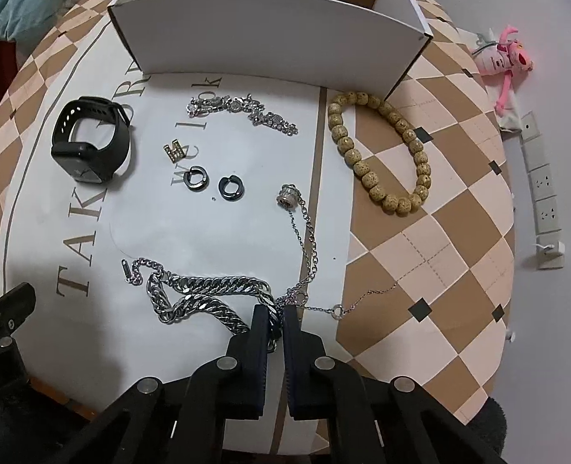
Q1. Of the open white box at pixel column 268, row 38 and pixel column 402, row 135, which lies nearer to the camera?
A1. open white box at pixel column 268, row 38

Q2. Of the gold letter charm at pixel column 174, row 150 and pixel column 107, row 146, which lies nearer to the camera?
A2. pixel column 107, row 146

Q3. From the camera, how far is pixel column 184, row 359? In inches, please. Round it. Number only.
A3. 5

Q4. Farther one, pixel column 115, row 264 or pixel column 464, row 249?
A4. pixel column 464, row 249

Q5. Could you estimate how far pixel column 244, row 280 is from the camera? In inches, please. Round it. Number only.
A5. 5

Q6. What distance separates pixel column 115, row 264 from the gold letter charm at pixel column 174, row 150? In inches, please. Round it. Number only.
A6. 3

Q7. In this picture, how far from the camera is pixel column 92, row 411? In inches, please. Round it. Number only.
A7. 4

